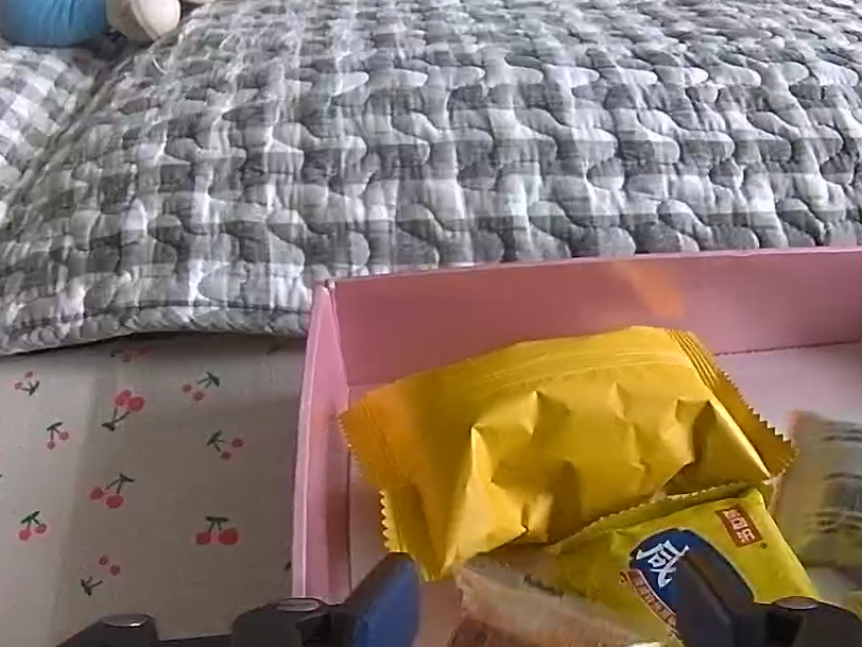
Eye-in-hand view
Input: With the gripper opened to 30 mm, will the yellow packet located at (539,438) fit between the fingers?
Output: nope
